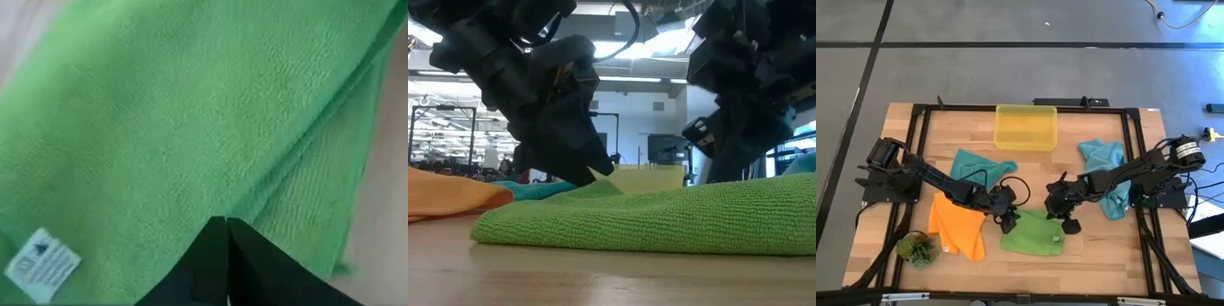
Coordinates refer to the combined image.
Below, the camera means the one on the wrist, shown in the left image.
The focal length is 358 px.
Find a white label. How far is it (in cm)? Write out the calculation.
Position in the image: (42, 260)
Opposite edges: (22, 290), (62, 242)
Apparent span = √((62 − 22)² + (290 − 242)²) = 62 px
True span ≈ 2.3 cm
Distance = focal length × true span ÷ apparent span = 358 × 2.3 ÷ 62 = 13.3 cm
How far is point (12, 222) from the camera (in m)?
0.135
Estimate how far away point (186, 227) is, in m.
0.136
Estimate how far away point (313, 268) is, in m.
0.128
